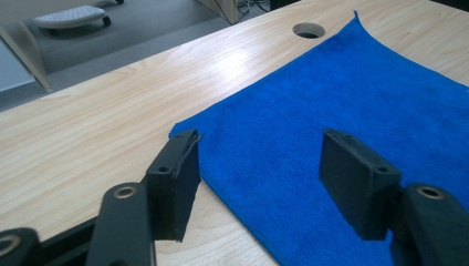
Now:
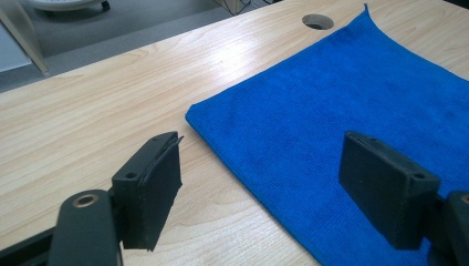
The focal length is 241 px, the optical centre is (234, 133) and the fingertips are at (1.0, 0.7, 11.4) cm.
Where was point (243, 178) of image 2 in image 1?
[228, 201]
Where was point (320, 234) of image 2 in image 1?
[308, 260]
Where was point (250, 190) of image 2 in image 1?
[234, 212]
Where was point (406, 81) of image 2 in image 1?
[400, 89]
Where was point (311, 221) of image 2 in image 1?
[299, 245]
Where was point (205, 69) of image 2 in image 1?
[192, 84]
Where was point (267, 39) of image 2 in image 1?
[256, 50]
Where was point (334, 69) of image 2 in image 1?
[325, 79]
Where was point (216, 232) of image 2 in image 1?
[198, 259]
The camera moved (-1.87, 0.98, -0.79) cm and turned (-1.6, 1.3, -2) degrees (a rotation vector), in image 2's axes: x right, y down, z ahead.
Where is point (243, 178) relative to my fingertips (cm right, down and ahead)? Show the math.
Match in image 1: (228, 201)
Lens distortion: small
With the camera's turn undone = (228, 201) rotated by (1.6, -1.3, 2) degrees = (220, 194)
Shift in x = 220 - 243 = -23 px
Pixels from centre = 220 - 234 = -14 px
Depth = (focal length · move right - pixels from centre · move ahead) / shift = (241 · (-1.87) - (-14) · (-0.79)) / (-23) = (-450.67 - 11.06) / (-23) = -461.73 / (-23) = 20.1 cm
Right of the camera = (x - centre x) · depth / focal length = (243 - 234) · 20.1 / 241 = 0.8 cm
Down from the camera = (y - centre y) · depth / focal length = (178 - 133) · 20.1 / 241 = 3.8 cm
From the fingertips = (right, down, depth) - fingertips = (0.8, 3.8, 20.1) - (1.0, 0.7, 11.4) = (-0.2, 3.1, 8.7) cm
Between the fingers? no
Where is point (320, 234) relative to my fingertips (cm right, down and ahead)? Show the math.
Match in image 1: (308, 260)
Lens distortion: small
With the camera's turn undone = (308, 260) rotated by (1.6, -1.3, 2) degrees = (297, 253)
Shift in x = 297 - 320 = -23 px
Pixels from centre = 297 - 234 = 63 px
Depth = (focal length · move right - pixels from centre · move ahead) / shift = (241 · (-1.87) - 63 · (-0.79)) / (-23) = (-450.67 - (-49.77)) / (-23) = -400.9 / (-23) = 17.4 cm
Right of the camera = (x - centre x) · depth / focal length = (320 - 234) · 17.4 / 241 = 6.2 cm
Down from the camera = (y - centre y) · depth / focal length = (234 - 133) · 17.4 / 241 = 7.3 cm
From the fingertips = (right, down, depth) - fingertips = (6.2, 7.3, 17.4) - (1.0, 0.7, 11.4) = (5.2, 6.6, 6.0) cm
Between the fingers? no
